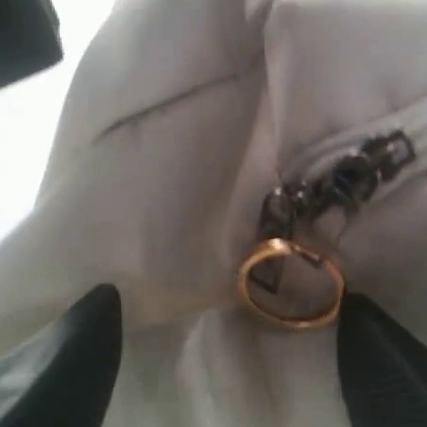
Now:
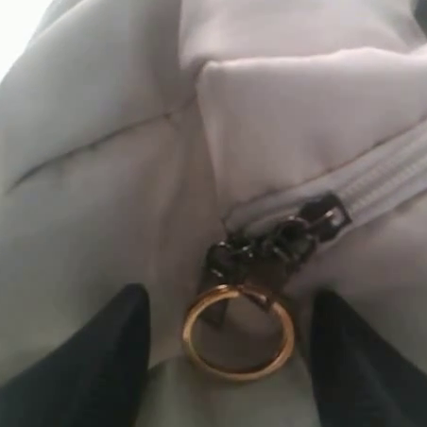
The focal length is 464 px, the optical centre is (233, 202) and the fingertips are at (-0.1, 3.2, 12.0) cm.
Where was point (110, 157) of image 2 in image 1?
[178, 119]
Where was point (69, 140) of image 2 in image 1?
[145, 98]
